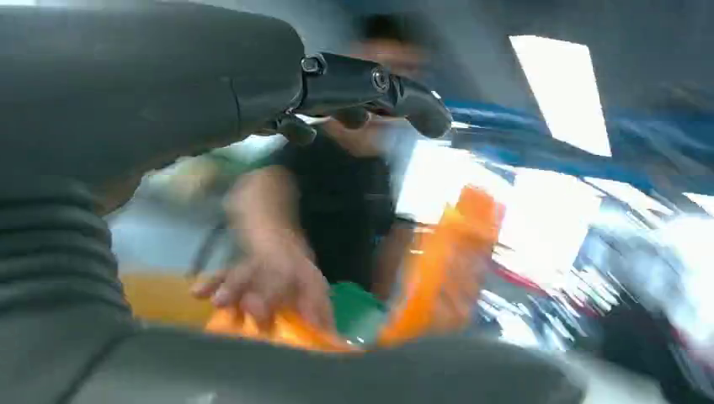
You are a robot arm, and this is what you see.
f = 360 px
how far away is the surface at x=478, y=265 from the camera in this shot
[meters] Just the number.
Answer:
0.546
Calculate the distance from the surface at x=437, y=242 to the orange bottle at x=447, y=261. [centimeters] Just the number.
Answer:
3.1
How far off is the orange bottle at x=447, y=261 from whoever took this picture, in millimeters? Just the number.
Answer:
509
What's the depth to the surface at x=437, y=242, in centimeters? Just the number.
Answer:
52.5
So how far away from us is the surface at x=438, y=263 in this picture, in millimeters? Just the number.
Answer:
511
